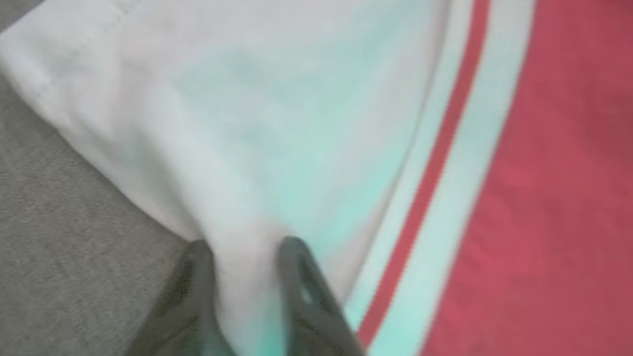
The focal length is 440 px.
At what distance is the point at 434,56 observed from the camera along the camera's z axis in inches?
4.31

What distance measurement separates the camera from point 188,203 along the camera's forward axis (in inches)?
3.87

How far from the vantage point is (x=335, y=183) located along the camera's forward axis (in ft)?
0.339

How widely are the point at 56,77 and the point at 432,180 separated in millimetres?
95

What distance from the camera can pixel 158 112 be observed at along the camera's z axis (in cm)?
10.0

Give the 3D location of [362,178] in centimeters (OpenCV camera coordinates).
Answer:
(1.0, 0.0, 10.4)

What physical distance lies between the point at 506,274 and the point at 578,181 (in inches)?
1.01

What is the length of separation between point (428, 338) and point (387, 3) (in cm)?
7.8

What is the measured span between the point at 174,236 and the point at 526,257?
80 millimetres

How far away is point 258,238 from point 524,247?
0.191 ft

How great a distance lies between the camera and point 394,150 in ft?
0.346

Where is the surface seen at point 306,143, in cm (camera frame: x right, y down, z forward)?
(-0.3, -0.8, 10.5)

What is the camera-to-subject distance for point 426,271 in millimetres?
100

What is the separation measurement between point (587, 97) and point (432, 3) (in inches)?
1.57

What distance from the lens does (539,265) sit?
0.336 feet

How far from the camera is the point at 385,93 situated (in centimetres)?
10.8

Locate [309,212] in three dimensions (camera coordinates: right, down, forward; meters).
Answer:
(-0.002, 0.008, 0.102)

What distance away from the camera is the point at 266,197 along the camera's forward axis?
3.98 inches
